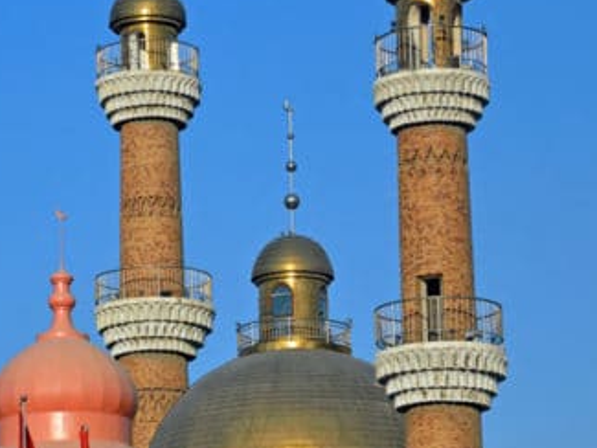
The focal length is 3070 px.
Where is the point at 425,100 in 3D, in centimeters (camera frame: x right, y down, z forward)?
(327, -320, 7922)

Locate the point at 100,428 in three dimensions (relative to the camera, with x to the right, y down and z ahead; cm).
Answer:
(-488, 504, 7543)

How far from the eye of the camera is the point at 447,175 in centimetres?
7867

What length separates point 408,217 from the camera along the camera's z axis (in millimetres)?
78593

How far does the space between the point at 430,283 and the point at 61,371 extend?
32.4ft

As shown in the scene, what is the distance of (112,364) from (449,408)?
8470mm

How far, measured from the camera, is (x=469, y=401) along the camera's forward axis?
7608 cm

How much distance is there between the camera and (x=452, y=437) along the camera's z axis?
7589 cm

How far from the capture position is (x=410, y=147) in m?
79.1

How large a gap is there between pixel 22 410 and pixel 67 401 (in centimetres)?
331

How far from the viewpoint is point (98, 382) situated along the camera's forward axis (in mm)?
75670

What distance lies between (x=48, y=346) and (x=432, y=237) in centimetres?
1014

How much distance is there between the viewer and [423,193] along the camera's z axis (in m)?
78.4

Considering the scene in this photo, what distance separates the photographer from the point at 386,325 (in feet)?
256

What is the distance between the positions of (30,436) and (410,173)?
12.6 meters

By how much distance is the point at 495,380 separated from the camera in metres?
76.7

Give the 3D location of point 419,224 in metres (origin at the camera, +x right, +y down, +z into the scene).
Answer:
(3.09, 0.02, 78.29)

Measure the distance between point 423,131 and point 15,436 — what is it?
1320cm
